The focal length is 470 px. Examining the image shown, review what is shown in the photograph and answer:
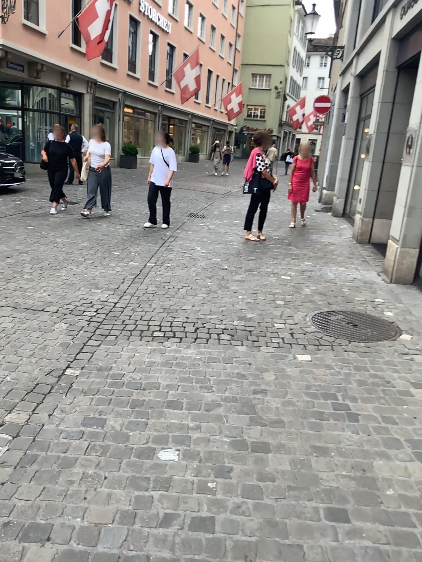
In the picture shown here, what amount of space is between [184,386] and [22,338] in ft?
4.20

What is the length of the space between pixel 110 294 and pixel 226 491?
270 cm

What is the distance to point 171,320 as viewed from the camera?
3.80 meters

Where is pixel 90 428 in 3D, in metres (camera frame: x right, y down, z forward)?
(-0.60, 0.76, 2.32)

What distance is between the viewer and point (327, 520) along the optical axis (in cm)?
181

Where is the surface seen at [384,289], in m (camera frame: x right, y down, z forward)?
(1.86, 0.16, 4.98)

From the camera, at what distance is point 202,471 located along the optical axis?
2.05 metres

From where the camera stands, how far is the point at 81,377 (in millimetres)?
2803

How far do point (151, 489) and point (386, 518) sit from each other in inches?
37.1

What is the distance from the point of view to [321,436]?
2.36 metres

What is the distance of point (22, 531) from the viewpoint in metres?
1.66

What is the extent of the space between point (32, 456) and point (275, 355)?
1742 millimetres

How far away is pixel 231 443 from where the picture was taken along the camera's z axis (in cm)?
226

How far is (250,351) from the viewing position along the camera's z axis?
3.33m

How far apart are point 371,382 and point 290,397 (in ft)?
2.00

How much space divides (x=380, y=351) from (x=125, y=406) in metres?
1.96

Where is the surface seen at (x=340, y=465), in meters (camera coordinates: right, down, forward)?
(0.60, 0.88, 2.15)

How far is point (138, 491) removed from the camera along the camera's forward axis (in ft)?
6.26

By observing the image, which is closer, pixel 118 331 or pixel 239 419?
pixel 239 419
